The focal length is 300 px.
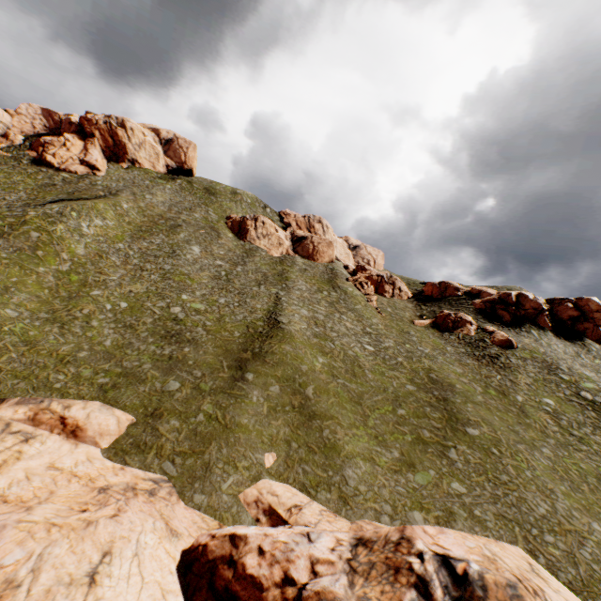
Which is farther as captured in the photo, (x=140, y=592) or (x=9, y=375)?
(x=9, y=375)

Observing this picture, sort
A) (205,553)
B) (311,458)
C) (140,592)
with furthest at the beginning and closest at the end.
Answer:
(311,458), (205,553), (140,592)

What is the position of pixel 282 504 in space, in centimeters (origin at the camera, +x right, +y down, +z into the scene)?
(-109, 1220, 1795)

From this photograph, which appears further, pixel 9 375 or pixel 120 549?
pixel 9 375

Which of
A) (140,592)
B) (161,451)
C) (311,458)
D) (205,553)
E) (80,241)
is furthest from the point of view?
(80,241)

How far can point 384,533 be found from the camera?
13336 mm

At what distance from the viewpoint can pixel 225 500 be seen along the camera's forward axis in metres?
17.9

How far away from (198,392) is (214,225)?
147ft

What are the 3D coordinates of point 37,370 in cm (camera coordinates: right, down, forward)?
(-2105, 559, 2402)

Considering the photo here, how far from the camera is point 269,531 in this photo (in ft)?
42.1

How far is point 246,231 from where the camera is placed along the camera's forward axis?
63625mm

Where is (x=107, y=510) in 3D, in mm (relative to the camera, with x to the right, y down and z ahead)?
(-8414, 9151, 13102)

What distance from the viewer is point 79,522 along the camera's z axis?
11398mm

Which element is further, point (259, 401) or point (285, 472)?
point (259, 401)

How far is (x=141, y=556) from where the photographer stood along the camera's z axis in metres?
11.6

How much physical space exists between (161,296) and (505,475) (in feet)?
128

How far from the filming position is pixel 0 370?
22812 millimetres

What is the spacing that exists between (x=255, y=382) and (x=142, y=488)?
12.1 meters

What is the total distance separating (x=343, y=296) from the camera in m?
50.6

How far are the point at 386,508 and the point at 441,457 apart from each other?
7491mm

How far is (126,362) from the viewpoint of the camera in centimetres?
2738

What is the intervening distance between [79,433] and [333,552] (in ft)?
55.5

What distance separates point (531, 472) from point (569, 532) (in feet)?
15.0
